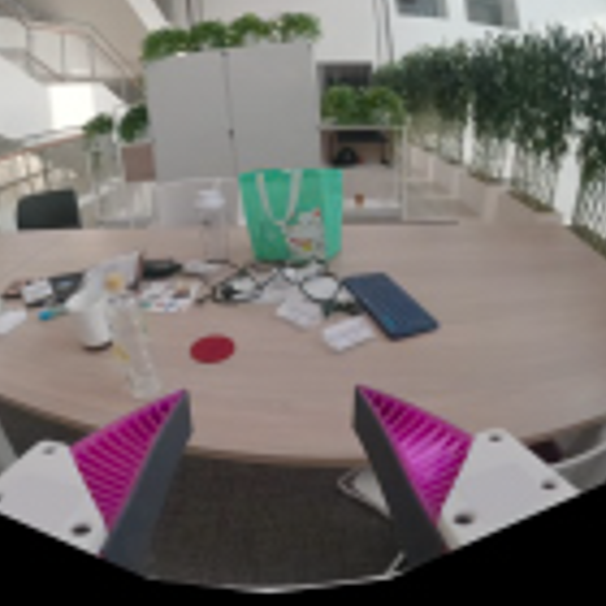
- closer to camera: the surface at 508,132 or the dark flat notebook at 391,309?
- The dark flat notebook at 391,309.
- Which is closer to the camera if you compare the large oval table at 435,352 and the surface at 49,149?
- The large oval table at 435,352.
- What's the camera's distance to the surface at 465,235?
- 1.21 meters.
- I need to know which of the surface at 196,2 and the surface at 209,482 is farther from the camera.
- The surface at 196,2.
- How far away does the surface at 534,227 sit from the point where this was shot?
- 1.25 meters.
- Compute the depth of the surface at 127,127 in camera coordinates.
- 3.29 meters.
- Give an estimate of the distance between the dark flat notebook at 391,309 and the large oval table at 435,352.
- 0.15 meters.
